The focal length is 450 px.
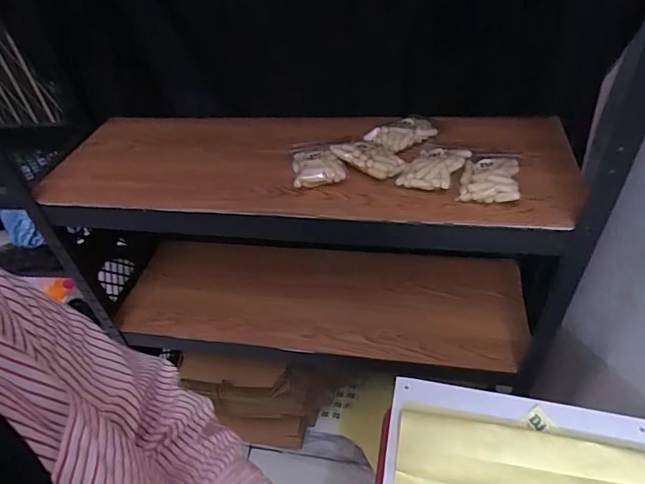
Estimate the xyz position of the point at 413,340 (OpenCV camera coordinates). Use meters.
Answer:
(0.186, 0.202, 0.918)

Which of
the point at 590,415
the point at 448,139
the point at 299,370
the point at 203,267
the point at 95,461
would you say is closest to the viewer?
the point at 95,461

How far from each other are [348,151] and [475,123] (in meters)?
0.261

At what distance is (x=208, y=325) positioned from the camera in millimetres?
1011

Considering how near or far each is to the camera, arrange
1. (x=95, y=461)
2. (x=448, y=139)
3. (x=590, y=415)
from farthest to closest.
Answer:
(x=448, y=139)
(x=590, y=415)
(x=95, y=461)

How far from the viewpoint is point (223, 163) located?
2.712 feet

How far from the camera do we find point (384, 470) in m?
0.575

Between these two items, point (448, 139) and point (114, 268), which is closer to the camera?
point (448, 139)

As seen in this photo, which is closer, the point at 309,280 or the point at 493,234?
the point at 493,234

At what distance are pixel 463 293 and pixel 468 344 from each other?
0.502ft

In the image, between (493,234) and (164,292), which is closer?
(493,234)

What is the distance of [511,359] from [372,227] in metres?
0.444

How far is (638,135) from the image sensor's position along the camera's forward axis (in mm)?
507

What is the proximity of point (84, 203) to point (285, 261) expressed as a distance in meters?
0.540

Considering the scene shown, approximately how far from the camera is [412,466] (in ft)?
1.876

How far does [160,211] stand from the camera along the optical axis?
0.727 m

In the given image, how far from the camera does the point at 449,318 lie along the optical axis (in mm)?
981

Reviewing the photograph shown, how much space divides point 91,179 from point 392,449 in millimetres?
675

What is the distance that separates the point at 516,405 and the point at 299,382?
1.868ft

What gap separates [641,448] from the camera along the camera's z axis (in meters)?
0.562

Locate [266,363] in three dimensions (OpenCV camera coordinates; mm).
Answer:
(-132, 286, 1062)

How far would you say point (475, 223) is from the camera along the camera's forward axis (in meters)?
0.633

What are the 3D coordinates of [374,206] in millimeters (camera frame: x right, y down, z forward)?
(79, -54, 682)
